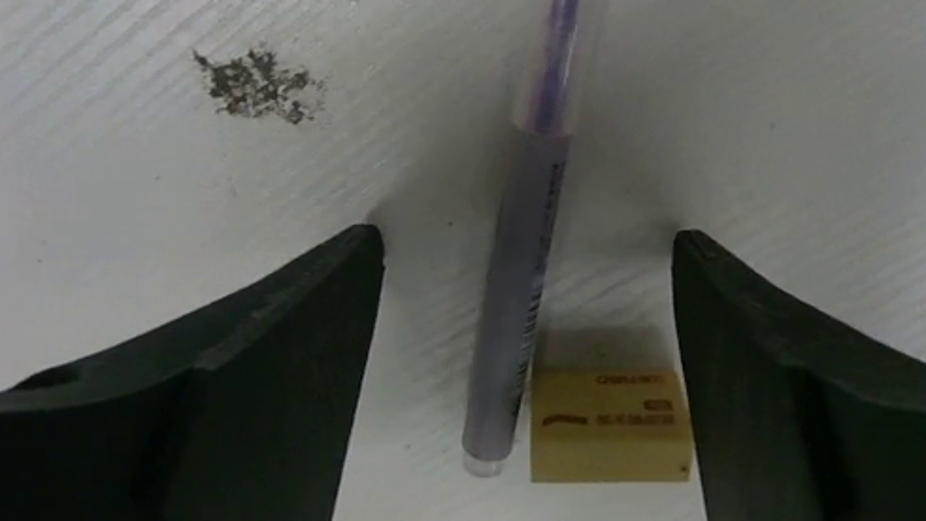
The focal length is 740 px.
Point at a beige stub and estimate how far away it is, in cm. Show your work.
Pixel: (606, 427)
Endpoints: (611, 370), (611, 480)
Apparent span = 480 - 370 = 110 px
Actual span ~ 2.2 cm
Distance = focal length * actual span / apparent span = 740 * 2.2 / 110 = 14.8 cm
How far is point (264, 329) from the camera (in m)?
0.092
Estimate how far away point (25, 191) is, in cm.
14.4
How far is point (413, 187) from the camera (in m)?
0.145
